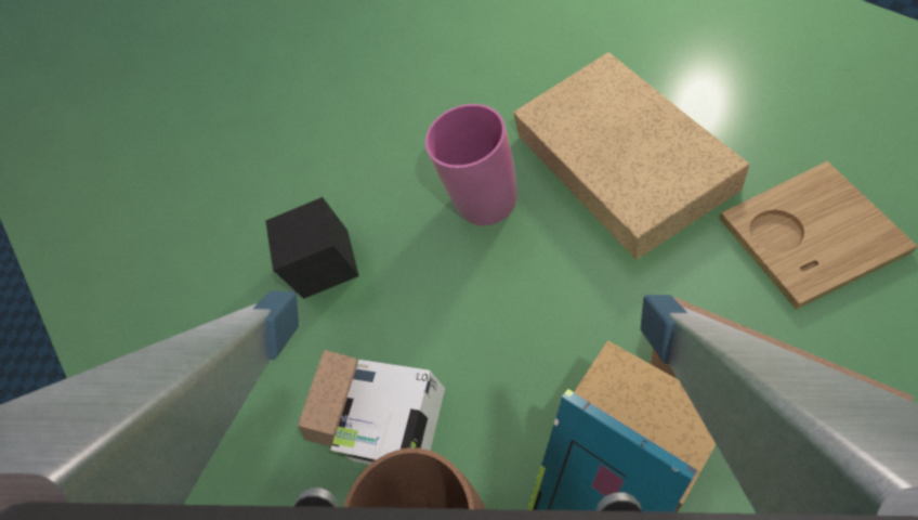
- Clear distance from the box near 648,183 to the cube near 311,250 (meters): 0.198
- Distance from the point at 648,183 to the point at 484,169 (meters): 0.139
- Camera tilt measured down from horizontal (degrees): 57
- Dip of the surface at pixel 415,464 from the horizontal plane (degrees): 86
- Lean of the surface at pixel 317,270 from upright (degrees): 0
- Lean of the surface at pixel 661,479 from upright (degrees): 31
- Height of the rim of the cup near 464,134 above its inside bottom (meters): 0.093
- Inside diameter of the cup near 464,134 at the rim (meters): 0.064
